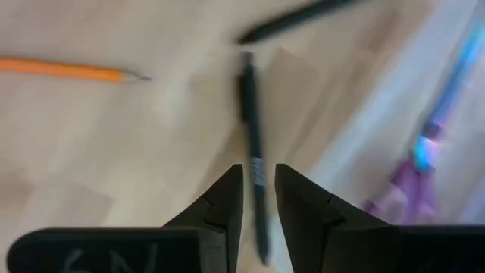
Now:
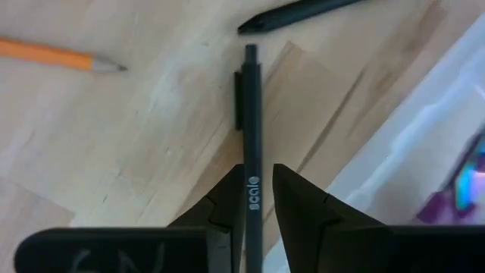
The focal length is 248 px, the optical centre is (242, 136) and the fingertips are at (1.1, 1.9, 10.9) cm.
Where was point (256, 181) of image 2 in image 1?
[259, 161]
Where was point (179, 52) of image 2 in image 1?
[190, 62]
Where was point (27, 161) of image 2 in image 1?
[72, 161]
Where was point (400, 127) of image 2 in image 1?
[369, 111]
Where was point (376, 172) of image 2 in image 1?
[351, 148]
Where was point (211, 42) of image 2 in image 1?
[217, 52]
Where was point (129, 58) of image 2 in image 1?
[150, 69]
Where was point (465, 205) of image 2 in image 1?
[422, 167]
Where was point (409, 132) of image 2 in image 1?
[376, 114]
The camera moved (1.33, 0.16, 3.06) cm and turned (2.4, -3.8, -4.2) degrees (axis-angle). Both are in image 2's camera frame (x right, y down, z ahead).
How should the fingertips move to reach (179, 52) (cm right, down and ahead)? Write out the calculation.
Same point in image 1: (190, 62)
Lens distortion: small
With the camera's turn undone = (190, 62) rotated by (-2.4, 3.8, 4.2) degrees = (212, 71)
Parallax in x = 212 - 179 = 33 px
Pixels from centre = 212 - 242 = -30 px
Depth = (focal length · move right - pixels from centre · move ahead) / parallax = (248 · 1.33 - (-30) · 3.06) / 33 = (329.84 - (-91.8)) / 33 = 421.64 / 33 = 12.8 cm
Right of the camera = (x - centre x) · depth / focal length = (179 - 242) · 12.8 / 248 = -3.3 cm
Down from the camera = (y - centre y) · depth / focal length = (52 - 136) · 12.8 / 248 = -4.3 cm
Offset = (right, down, depth) - fingertips = (-3.3, -4.3, 12.8) - (1.1, 1.9, 10.9) = (-4.4, -6.2, 1.9) cm
Between the fingers? no
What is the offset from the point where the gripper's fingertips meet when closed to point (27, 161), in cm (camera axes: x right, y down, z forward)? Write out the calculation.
Same point in image 1: (72, 161)
Lens distortion: small
With the camera's turn undone = (72, 161) rotated by (-2.4, 3.8, 4.2) degrees = (93, 159)
Parallax in x = 93 - 27 = 66 px
Pixels from centre = 93 - 242 = -149 px
Depth = (focal length · move right - pixels from centre · move ahead) / parallax = (248 · 1.33 - (-149) · 3.06) / 66 = (329.84 - (-455.94)) / 66 = 785.78 / 66 = 11.9 cm
Right of the camera ≈ -10.5 cm
Down from the camera ≈ 1.2 cm
Offset = (right, down, depth) - fingertips = (-10.5, 1.2, 11.9) - (1.1, 1.9, 10.9) = (-11.6, -0.7, 1.0) cm
Between the fingers? no
